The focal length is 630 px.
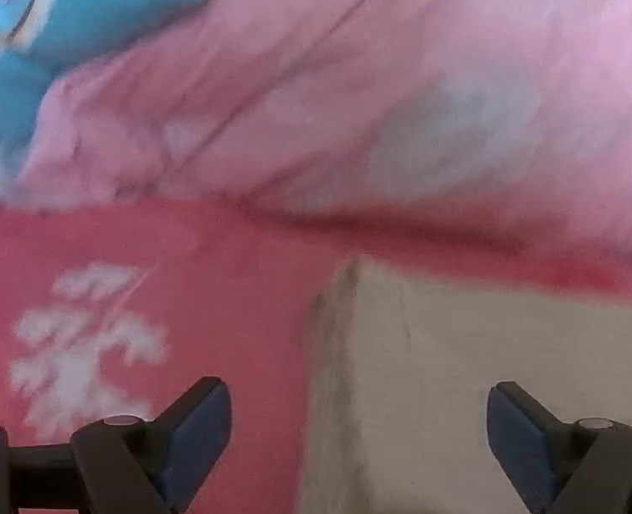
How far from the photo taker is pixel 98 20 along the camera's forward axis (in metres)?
0.318

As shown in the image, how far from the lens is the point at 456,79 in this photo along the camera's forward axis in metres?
0.374

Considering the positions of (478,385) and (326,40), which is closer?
(478,385)

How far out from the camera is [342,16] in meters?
0.362

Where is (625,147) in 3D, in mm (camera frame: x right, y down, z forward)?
(216, -76, 402)

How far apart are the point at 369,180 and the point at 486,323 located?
0.473 feet

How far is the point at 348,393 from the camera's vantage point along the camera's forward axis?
0.236 metres

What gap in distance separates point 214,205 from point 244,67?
11.7 cm

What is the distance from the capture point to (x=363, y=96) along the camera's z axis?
38.3cm

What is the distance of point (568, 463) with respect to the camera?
99 mm

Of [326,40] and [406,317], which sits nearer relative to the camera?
[406,317]

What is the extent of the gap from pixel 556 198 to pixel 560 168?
25 mm

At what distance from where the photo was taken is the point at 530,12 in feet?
1.207

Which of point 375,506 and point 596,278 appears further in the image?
point 596,278

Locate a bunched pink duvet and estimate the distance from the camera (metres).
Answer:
(442, 68), 0.371 metres

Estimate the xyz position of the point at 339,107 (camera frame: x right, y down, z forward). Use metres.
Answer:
(0.014, -0.094, 0.390)

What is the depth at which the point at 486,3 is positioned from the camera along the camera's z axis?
364 mm

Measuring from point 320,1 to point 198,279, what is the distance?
17.8cm
